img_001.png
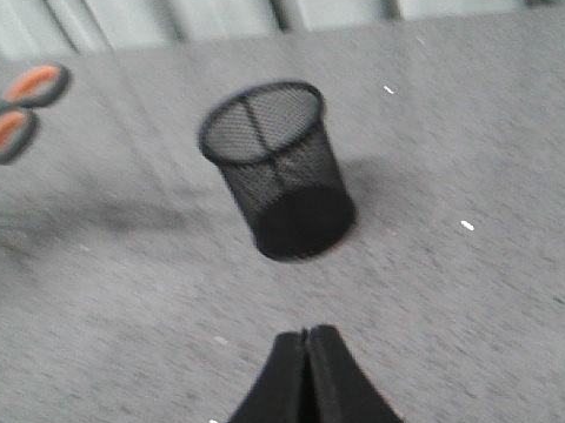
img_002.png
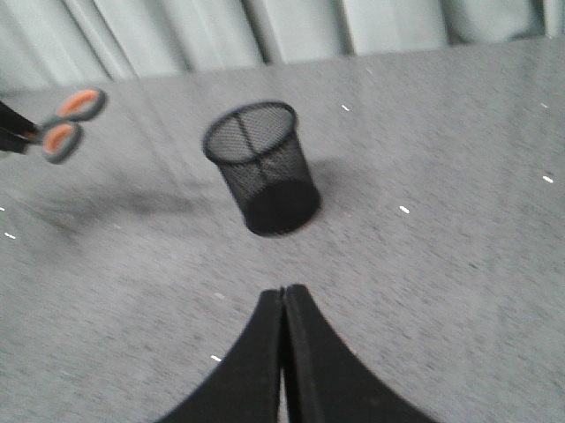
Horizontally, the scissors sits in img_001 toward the left.
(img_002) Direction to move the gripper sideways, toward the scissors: left.
